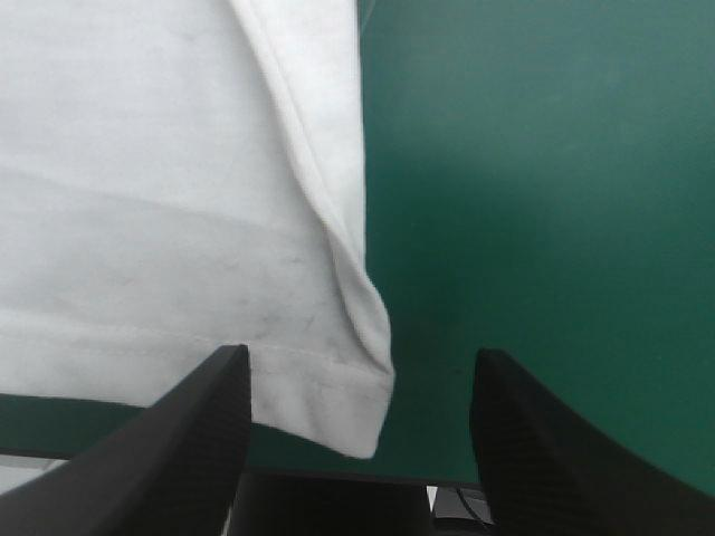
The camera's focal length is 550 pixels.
the strip at pixel (335, 145) depth (from camera): 11.8 cm
the T-shirt at pixel (156, 201) depth (from camera): 12.3 cm
the T-shirt at pixel (156, 201) side relative to gripper (left/right): Left
up-down alignment to the T-shirt at pixel (156, 201), tool frame: 3.8 cm up
planar end effector move to the strip at pixel (335, 145): 0.6 cm left, 5.1 cm up
